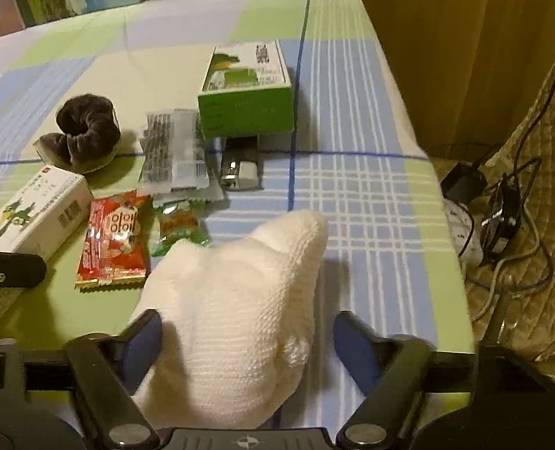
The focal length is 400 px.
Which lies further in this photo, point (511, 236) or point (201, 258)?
point (511, 236)

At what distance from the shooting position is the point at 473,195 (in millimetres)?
596

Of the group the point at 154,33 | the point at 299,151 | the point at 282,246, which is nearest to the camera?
the point at 282,246

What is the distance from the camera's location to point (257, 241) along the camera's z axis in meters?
0.146

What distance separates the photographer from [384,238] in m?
0.218

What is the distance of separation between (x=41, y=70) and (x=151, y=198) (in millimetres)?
296

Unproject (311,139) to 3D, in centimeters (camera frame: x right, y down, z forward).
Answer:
(2.4, -5.9, 27.2)

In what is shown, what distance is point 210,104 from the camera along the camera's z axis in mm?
230

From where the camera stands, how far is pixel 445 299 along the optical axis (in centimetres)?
19.1

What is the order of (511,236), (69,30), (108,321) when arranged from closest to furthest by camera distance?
(108,321), (69,30), (511,236)

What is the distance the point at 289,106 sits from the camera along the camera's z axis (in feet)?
0.764

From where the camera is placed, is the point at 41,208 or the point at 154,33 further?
the point at 154,33

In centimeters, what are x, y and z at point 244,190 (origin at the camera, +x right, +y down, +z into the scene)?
(-2.0, -2.1, 24.6)

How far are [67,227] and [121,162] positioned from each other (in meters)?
0.068

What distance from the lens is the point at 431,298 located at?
0.193m

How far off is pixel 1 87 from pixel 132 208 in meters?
0.320

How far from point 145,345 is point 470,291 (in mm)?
551

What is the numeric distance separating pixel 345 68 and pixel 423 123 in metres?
0.520

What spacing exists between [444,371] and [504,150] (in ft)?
2.544

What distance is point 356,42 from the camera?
36.6 cm

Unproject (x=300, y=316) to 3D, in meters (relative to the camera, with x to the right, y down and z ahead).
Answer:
(0.008, 0.031, 0.134)

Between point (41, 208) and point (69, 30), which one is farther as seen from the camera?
point (69, 30)

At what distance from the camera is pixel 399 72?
69.6cm
